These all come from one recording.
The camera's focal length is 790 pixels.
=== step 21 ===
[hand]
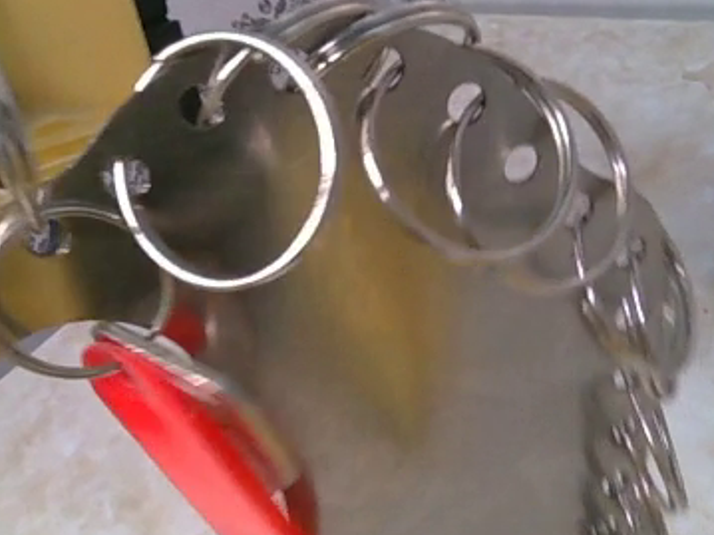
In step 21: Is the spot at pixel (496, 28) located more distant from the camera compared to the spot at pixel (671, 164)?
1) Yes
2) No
1)
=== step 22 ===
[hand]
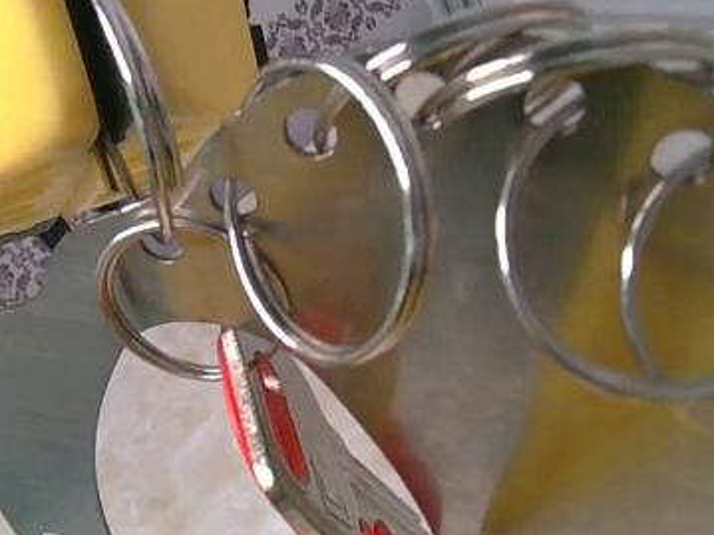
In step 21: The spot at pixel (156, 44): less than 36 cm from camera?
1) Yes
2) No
1)
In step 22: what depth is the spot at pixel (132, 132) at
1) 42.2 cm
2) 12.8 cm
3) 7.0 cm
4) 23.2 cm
3)
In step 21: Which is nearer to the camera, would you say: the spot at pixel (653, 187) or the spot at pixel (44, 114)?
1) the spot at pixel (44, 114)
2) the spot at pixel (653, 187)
1)
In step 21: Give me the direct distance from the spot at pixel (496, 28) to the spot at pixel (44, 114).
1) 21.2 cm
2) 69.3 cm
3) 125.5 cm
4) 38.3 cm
2)
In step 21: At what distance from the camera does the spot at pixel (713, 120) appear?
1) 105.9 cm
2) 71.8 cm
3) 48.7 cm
3)
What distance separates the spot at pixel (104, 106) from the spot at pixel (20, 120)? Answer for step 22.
0.7 cm
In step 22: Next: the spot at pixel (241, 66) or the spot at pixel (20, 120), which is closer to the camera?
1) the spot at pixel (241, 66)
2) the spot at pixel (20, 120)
2)
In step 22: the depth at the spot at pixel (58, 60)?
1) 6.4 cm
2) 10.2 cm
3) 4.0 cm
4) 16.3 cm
1)
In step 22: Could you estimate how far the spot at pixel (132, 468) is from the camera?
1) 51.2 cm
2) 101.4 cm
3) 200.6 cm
1)
